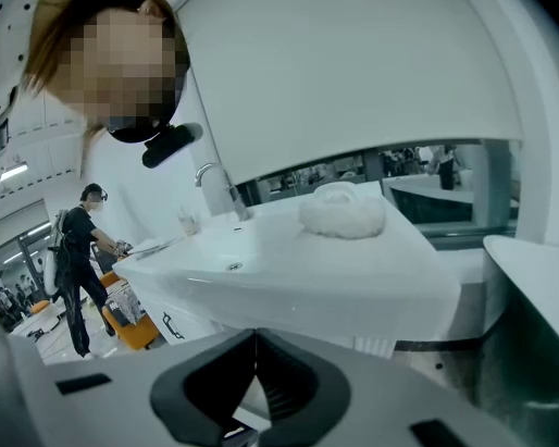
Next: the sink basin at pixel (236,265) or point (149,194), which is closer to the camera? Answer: Going with the sink basin at pixel (236,265).
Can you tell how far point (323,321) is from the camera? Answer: That's 0.131m.
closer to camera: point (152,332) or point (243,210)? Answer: Looks like point (243,210).
